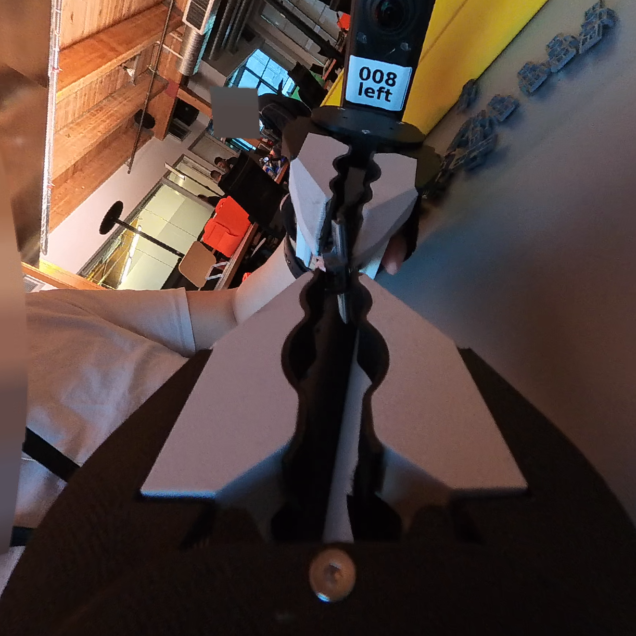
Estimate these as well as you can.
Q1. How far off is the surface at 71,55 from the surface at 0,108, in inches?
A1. Just about 62.5 in.

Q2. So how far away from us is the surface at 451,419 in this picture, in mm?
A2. I'd estimate 75 mm.

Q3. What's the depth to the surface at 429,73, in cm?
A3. Close to 32.6 cm.

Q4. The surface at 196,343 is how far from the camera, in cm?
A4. I'd estimate 46.5 cm.

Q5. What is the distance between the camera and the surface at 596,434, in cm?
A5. Estimated at 11.1 cm.

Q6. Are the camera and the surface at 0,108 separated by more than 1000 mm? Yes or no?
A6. yes

